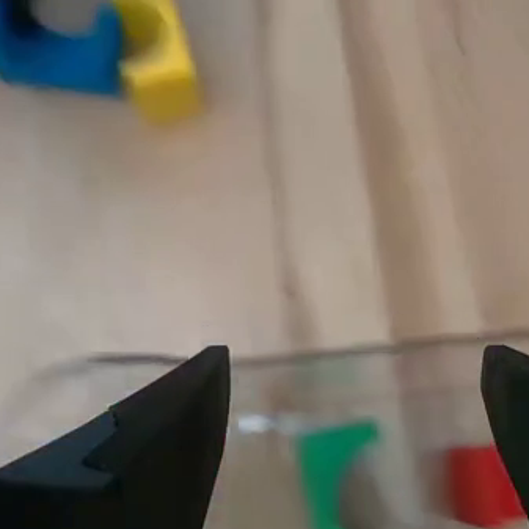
Lateral offset direction of the red block at <484, 496> relative to the TCP: left or right? Answer in JSON. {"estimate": "right"}
Lateral offset direction of the blue block at <38, 57> relative to the TCP: left or right? Answer in JSON. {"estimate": "left"}
what's the forward distance to the red block at <484, 496> from the fingertips along the gripper's pointing direction
I need it in centimetres. Answer in JSON. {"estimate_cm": 5.7}
